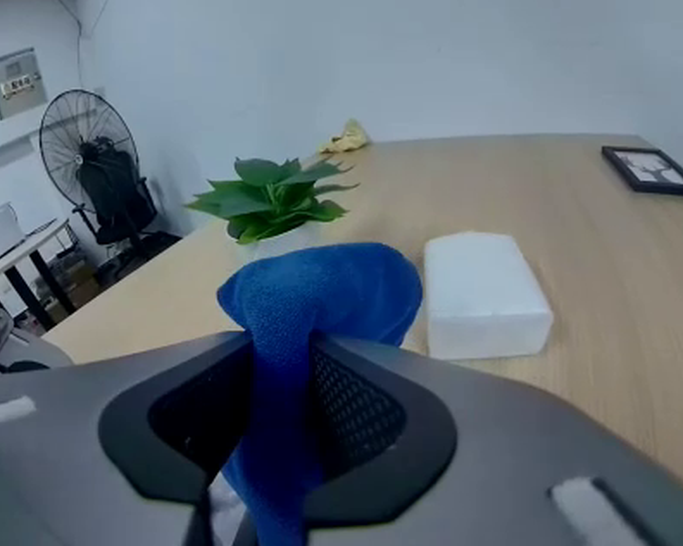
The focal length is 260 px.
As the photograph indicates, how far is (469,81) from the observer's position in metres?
0.583

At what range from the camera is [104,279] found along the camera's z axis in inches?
68.35

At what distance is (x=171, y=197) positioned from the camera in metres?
1.697

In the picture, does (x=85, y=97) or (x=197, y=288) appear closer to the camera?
(x=197, y=288)

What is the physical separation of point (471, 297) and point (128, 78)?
7.273ft

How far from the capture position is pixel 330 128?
851mm

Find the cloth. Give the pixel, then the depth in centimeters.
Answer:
(311, 293), 10.9 centimeters

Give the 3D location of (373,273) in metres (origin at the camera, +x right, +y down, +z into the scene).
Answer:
(0.015, 0.000, 0.130)

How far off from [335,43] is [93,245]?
8.131 feet

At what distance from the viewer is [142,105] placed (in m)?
1.191

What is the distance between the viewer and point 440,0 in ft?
1.481

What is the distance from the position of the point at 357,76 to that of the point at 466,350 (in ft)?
2.732

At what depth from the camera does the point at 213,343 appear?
0.291 feet

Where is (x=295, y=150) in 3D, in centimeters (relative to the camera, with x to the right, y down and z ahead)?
(-17.8, -50.0, 97.6)

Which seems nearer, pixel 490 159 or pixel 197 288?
pixel 197 288

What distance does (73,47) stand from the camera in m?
0.968

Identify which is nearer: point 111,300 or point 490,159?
point 111,300

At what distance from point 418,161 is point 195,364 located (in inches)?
26.23
